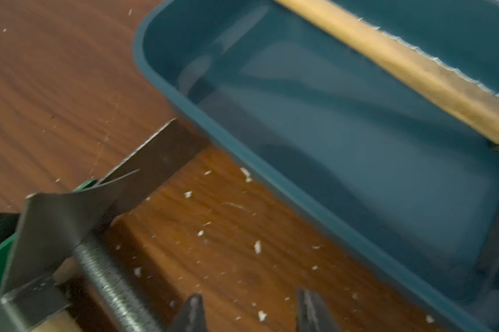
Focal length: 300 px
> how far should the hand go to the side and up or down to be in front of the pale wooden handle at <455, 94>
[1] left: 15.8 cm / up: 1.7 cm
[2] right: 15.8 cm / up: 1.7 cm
[2] right: 15.8 cm / up: 1.7 cm
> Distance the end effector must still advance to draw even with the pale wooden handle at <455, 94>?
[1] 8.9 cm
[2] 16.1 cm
[2] 16.1 cm
